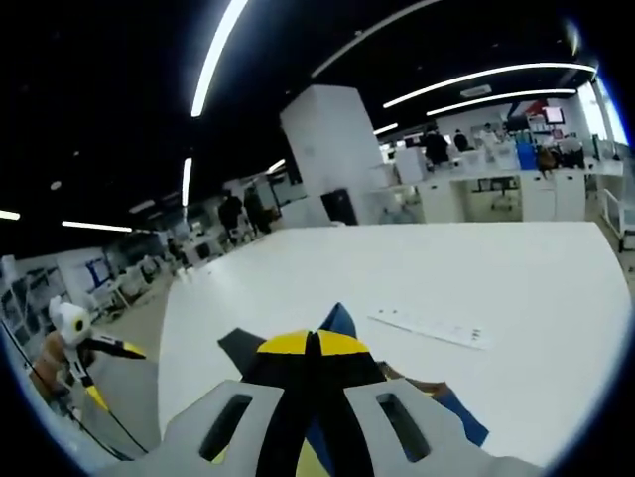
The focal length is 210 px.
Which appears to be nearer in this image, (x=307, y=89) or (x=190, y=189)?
(x=307, y=89)

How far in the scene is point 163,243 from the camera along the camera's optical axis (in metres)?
4.762

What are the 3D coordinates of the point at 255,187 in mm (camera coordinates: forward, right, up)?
(5016, -1460, 1289)

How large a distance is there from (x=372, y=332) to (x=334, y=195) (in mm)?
2495

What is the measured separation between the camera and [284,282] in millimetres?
821

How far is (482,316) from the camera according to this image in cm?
29.5

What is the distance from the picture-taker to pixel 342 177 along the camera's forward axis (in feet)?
9.377

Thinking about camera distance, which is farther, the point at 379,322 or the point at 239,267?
the point at 239,267

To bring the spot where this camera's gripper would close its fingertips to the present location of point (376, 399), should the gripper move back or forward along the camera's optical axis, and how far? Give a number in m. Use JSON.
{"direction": "back", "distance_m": 0.079}

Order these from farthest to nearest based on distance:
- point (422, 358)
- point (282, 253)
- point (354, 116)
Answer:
1. point (354, 116)
2. point (282, 253)
3. point (422, 358)

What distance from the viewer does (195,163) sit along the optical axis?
14.346 feet

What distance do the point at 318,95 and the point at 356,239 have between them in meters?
2.628

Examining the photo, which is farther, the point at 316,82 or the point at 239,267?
the point at 316,82

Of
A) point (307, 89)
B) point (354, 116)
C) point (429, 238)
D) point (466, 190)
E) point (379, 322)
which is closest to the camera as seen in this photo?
point (379, 322)

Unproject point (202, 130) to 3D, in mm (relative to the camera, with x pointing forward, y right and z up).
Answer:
(3174, -2082, 2030)

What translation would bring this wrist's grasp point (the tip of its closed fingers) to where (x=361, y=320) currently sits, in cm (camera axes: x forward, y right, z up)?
(32.8, 9.9, -13.4)

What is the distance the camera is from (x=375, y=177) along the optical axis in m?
2.536

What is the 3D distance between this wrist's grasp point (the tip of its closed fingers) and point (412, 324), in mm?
337

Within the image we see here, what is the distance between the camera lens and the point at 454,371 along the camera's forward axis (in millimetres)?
228

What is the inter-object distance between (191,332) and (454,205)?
234.3cm

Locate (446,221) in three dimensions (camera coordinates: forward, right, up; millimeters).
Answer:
(1927, 1423, 191)

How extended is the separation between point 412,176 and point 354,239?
1.594m

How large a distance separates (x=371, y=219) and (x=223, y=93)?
2936 millimetres

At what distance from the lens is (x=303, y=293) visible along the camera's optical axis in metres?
0.681

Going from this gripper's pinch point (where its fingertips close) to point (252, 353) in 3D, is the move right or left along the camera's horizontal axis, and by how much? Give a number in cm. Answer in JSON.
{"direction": "left", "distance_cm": 16.3}

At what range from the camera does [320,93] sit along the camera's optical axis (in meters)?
2.600

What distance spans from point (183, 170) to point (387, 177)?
15.402 feet
